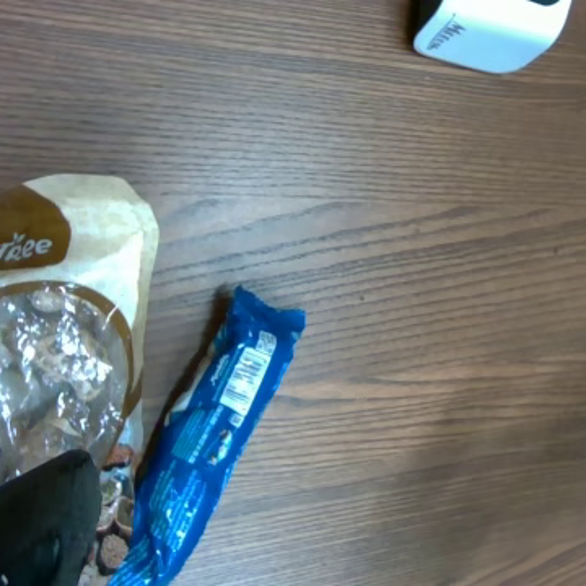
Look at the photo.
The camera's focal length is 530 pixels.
Is the blue packet at (214, 415) at a distance of less than 54 centimeters from the tips of the gripper fingers? Answer in JSON.
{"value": true}

